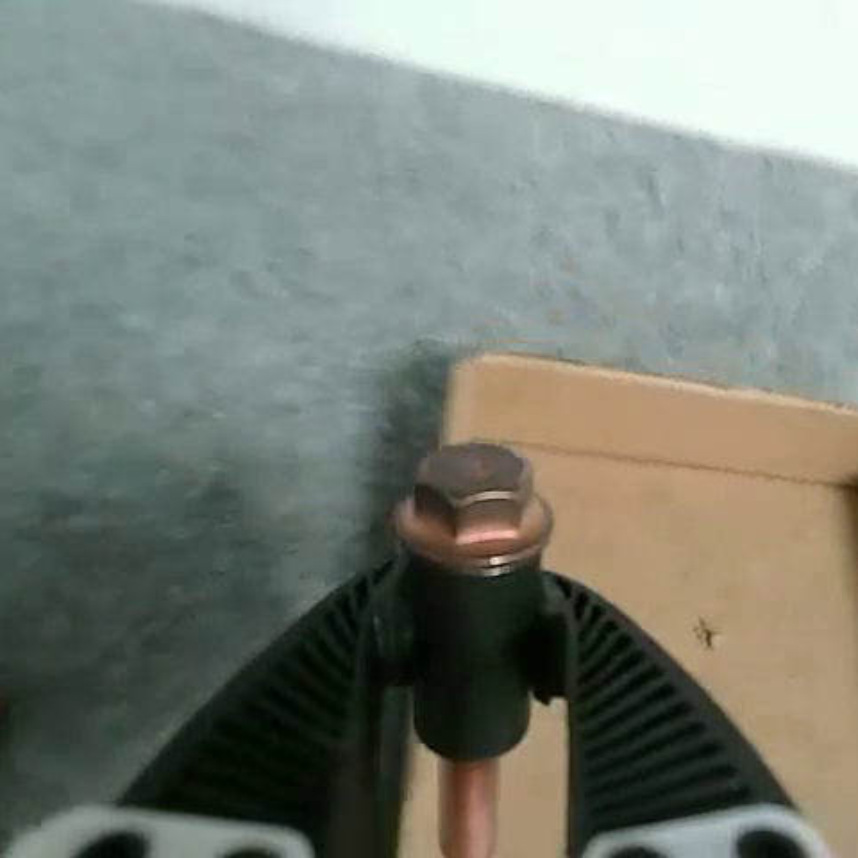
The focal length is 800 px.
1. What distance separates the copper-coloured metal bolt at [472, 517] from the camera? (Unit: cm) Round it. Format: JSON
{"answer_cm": 10}
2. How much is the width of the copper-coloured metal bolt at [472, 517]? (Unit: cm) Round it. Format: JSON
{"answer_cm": 2}
